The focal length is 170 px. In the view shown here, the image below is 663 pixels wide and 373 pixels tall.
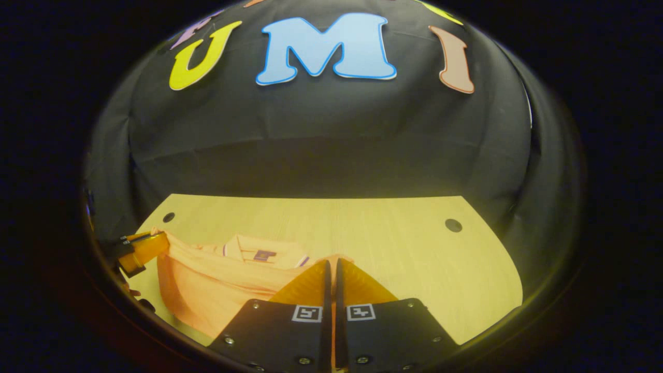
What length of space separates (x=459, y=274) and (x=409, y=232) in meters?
0.167

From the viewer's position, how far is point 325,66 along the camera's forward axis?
294 millimetres

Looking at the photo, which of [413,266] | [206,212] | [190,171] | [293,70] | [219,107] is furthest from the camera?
[190,171]

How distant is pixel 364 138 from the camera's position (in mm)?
393

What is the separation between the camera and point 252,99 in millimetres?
335

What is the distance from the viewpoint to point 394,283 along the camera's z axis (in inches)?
9.13

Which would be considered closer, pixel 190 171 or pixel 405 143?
pixel 405 143

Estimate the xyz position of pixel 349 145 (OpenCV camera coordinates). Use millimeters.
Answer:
(45, -130, 404)

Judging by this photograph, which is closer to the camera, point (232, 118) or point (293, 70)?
point (293, 70)

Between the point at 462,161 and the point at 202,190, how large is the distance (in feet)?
2.955

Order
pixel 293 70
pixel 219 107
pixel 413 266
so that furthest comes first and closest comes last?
pixel 219 107 > pixel 293 70 > pixel 413 266

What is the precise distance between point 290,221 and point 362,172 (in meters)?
0.235

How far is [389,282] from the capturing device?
0.236 metres

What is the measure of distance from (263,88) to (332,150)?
0.881 feet

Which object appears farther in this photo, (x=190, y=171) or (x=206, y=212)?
(x=190, y=171)

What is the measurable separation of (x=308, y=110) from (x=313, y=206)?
27.9 centimetres

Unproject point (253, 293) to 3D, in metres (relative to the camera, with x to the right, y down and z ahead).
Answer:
(-0.112, 0.165, 0.172)

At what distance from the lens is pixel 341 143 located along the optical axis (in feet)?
1.318

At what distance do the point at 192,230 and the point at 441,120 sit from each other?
29.78 inches

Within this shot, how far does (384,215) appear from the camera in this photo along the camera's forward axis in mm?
394

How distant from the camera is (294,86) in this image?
1.064ft

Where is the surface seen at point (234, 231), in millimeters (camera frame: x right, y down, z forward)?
(-229, 109, 334)

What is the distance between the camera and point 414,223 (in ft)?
1.197
